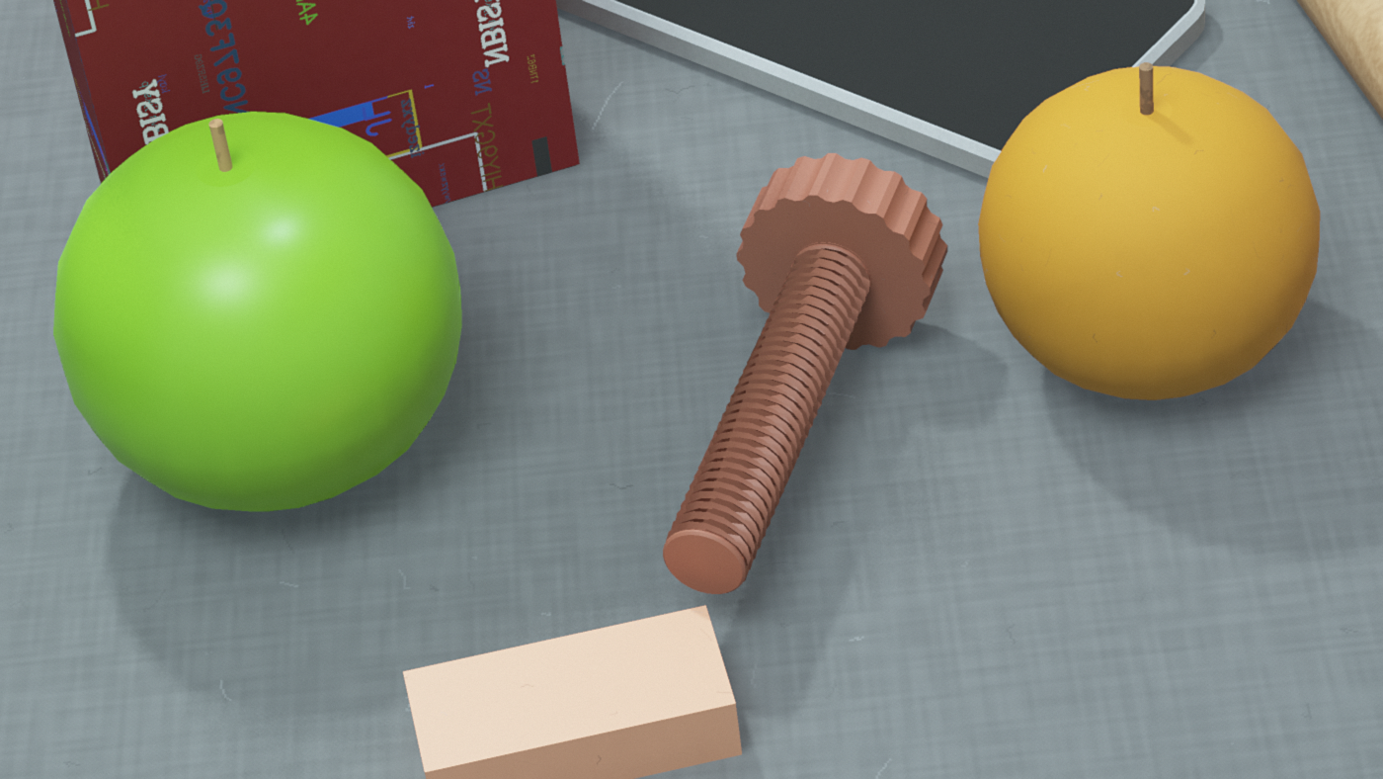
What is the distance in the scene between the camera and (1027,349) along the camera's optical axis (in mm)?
701

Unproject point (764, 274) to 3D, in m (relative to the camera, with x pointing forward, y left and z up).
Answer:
(0.724, -0.014, 0.022)

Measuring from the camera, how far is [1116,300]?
676mm

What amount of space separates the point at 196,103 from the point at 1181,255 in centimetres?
19.8

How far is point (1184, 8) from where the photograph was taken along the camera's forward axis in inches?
30.96

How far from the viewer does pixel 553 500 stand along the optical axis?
0.707m

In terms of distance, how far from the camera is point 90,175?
79.3 centimetres

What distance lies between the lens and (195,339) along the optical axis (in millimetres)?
665

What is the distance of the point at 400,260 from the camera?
67.9 cm

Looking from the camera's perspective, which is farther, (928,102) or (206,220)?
(928,102)

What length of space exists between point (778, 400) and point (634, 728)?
72 mm

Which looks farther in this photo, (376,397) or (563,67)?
(563,67)

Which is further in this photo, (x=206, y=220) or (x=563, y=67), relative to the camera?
(x=563, y=67)

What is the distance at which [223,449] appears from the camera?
674 millimetres

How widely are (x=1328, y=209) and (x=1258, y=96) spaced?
0.038 meters

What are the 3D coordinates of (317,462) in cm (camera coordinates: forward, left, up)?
(68.0, 6.7, -1.3)

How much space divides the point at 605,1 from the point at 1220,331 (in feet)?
0.611
